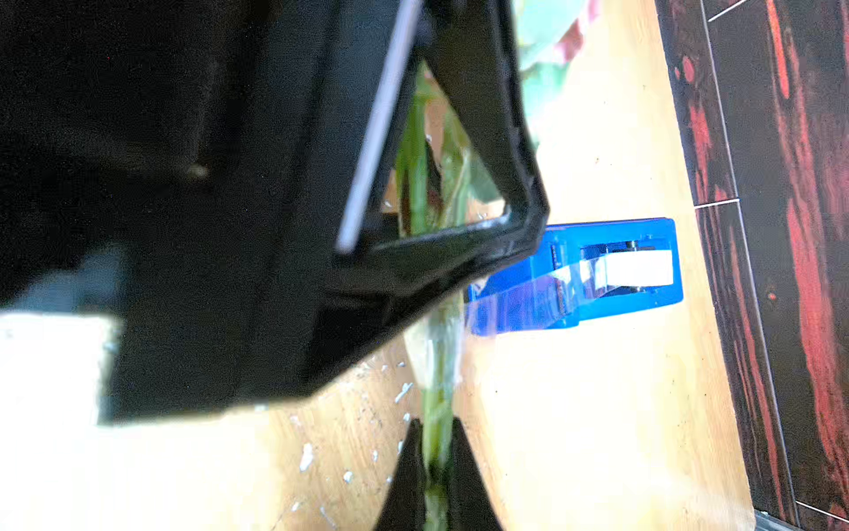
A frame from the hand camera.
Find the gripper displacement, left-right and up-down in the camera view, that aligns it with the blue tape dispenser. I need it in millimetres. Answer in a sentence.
Go 100 millimetres to the right and 7 millimetres up.
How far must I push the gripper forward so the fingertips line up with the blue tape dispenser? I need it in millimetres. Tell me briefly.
Close to 93 millimetres.
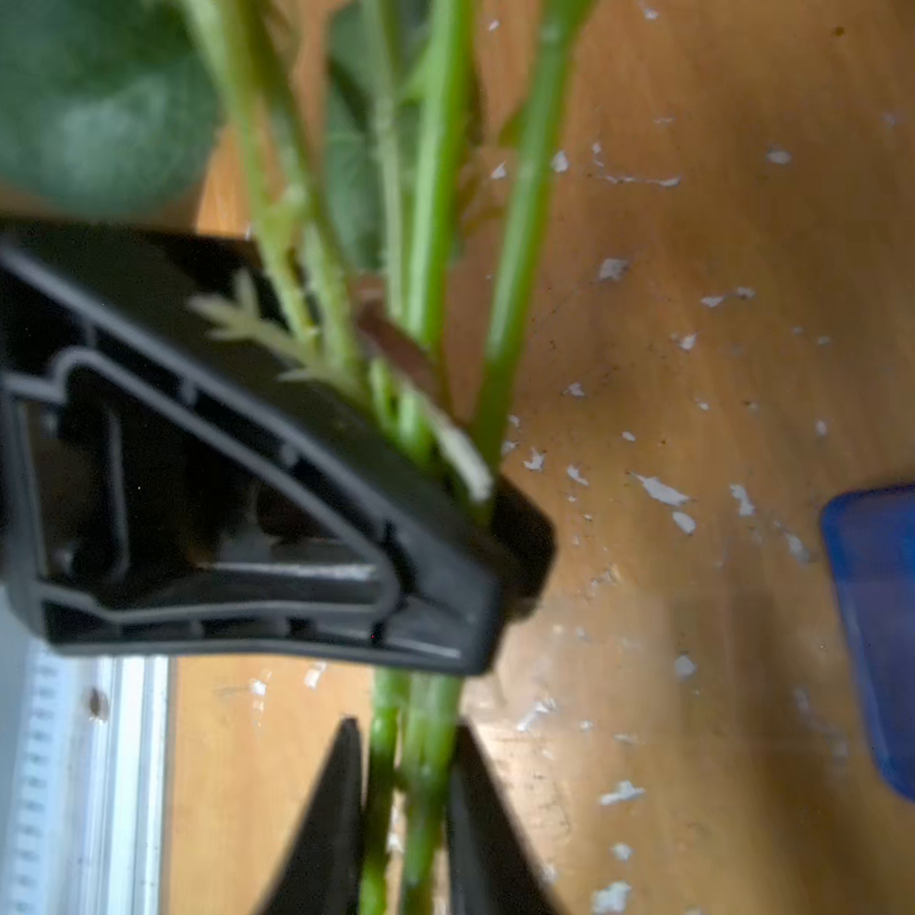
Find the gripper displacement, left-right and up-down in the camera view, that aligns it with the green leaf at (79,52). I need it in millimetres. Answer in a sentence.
Go 44 millimetres to the left and 103 millimetres up.
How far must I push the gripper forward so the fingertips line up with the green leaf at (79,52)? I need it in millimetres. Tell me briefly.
Close to 24 millimetres.
